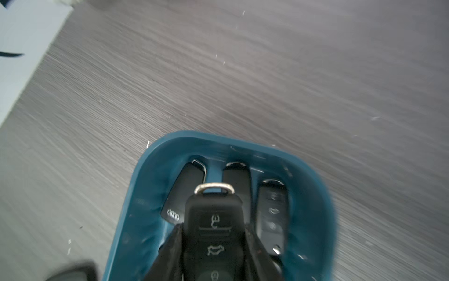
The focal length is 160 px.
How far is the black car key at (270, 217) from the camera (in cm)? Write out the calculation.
Physical size ≈ 3.2 cm
Opposite edges: (256, 217), (288, 218)
Size in the image = √((288 − 256)² + (218 − 217)²) = 32 px
Depth = focal length × physical size ÷ size in the image = 160 × 3.2 ÷ 32 = 16.0 cm
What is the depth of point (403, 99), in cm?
17.3
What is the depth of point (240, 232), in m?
0.08
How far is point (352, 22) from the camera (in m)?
0.20
